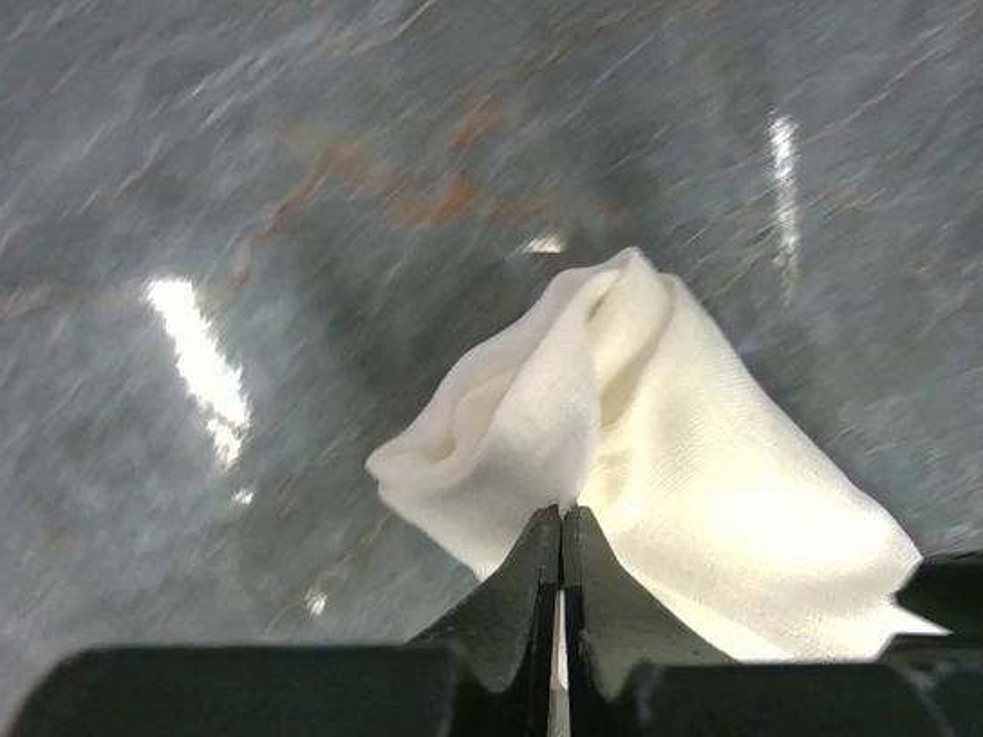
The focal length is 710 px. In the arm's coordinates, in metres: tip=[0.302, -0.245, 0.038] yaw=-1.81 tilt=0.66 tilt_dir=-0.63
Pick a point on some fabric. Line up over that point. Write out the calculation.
Fabric: at (615, 401)
Where the gripper would land: (530, 480)
Error right in the picture ≈ 0.020 m
Error up in the picture ≈ 0.020 m
Picture right, in the arm's axes = (cos(yaw), sin(yaw)) = (cos(-1.81), sin(-1.81)) = (-0.237, -0.972)
Picture up, in the arm's axes = (-sin(yaw), cos(yaw)) = (0.972, -0.237)
Move = error right × picture right + error up × picture up = 0.020 × (-0.237, -0.972) + 0.020 × (0.972, -0.237) = (0.015, -0.024) m
Goal = tip + move = (0.302, -0.245) + (0.015, -0.024) = (0.317, -0.269) m
Distance to move = √(0.015² + (-0.024)²) = 0.028 m
Lined up before moving (within 0.02 m)? 0.028 ≥ 0.02, so no
